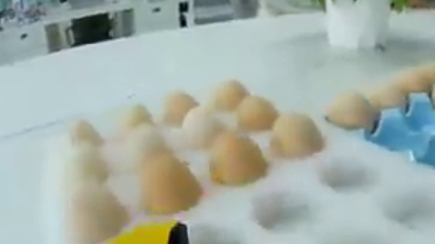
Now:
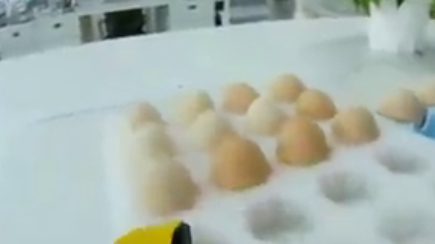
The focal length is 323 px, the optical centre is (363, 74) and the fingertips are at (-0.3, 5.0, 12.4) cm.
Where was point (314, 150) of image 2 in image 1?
[248, 167]
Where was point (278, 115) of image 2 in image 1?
[213, 127]
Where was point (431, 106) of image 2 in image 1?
[385, 109]
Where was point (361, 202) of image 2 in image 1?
[298, 225]
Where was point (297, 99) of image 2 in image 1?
[238, 107]
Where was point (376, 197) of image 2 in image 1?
[314, 220]
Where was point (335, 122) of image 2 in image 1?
[273, 133]
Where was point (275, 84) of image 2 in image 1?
[217, 91]
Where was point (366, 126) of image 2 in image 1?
[307, 137]
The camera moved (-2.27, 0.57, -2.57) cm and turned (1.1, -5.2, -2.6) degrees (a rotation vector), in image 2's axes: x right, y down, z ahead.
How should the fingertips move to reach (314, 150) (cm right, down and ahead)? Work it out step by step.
Same point in image 1: (248, 167)
Lens distortion: too large to triangulate
Estimated depth ≈ 21.9 cm
Right of the camera ≈ -3.5 cm
Down from the camera ≈ 5.3 cm
Offset = (right, down, depth) − fingertips = (-3.5, 5.3, 21.9) − (-0.3, 5.0, 12.4) = (-3.2, 0.3, 9.5) cm
Between the fingers? no
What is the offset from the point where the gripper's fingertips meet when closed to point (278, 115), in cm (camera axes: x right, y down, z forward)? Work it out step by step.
Same point in image 1: (213, 127)
Lens distortion: too large to triangulate
Estimated depth ≈ 25.8 cm
Right of the camera ≈ -7.1 cm
Down from the camera ≈ 3.4 cm
Offset = (right, down, depth) − fingertips = (-7.1, 3.4, 25.8) − (-0.3, 5.0, 12.4) = (-6.8, -1.6, 13.4) cm
Between the fingers? no
